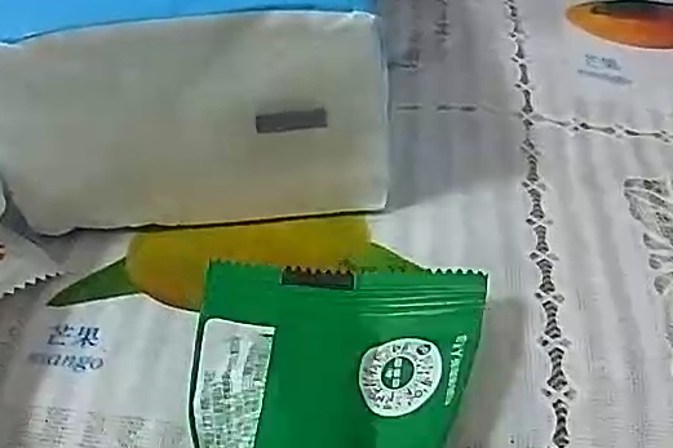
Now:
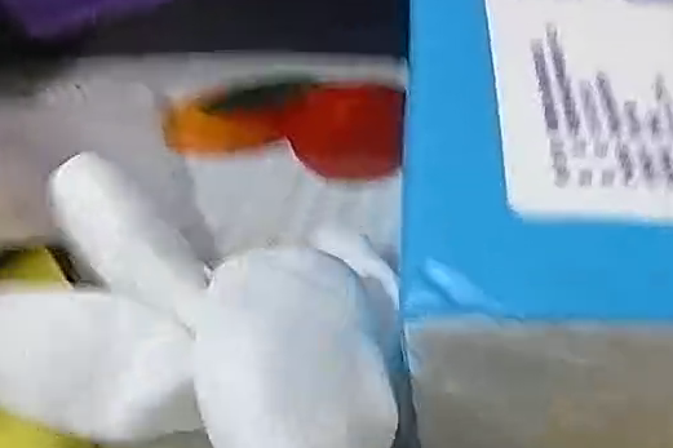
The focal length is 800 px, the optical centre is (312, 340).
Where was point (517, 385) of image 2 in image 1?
[41, 99]
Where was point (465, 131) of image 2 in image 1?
out of view
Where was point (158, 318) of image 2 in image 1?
out of view
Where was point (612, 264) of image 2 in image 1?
out of view
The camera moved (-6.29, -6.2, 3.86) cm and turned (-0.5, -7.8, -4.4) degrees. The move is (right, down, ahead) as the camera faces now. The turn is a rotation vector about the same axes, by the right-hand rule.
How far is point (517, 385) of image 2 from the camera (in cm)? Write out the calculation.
In image 1: (41, 99)
Lens distortion: too large to triangulate
Depth by eye ≈ 12.1 cm
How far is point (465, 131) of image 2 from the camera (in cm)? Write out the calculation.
In image 1: out of view, so can't triangulate
Depth by eye ≈ 13.8 cm
